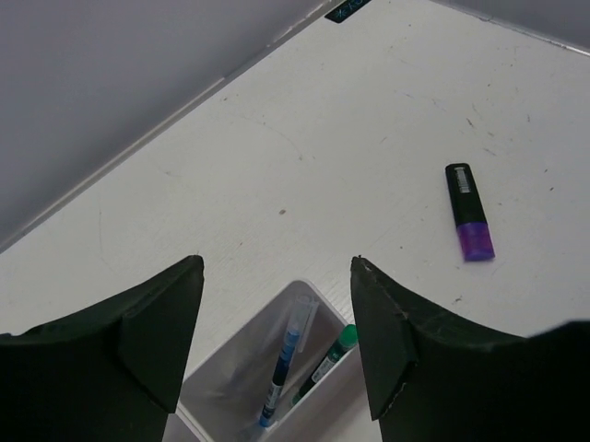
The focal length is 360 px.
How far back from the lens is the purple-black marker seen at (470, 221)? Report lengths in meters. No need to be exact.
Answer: 0.33
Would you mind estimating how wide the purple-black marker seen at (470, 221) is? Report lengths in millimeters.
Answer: 26
